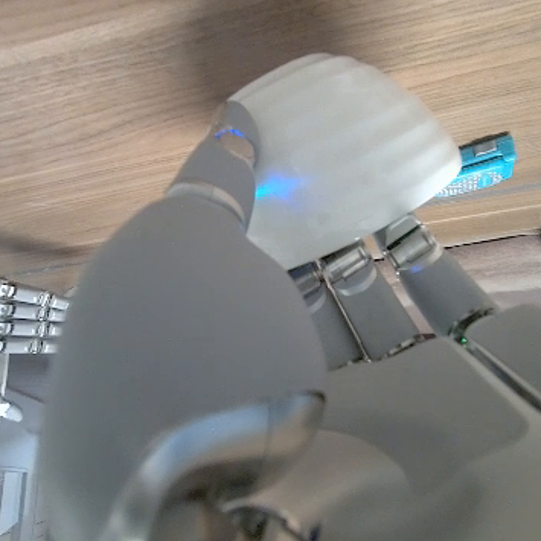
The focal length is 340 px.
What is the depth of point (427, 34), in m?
0.200
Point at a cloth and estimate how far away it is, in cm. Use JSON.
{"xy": [488, 156], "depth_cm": 31.8}
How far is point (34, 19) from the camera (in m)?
0.167
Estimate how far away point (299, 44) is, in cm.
19.8
